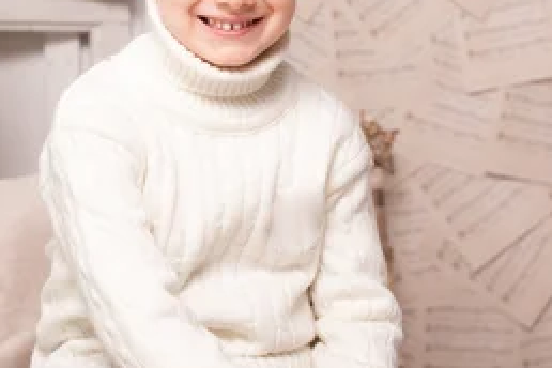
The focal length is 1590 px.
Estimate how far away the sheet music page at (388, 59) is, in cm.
265.8
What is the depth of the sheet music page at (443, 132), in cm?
266.4
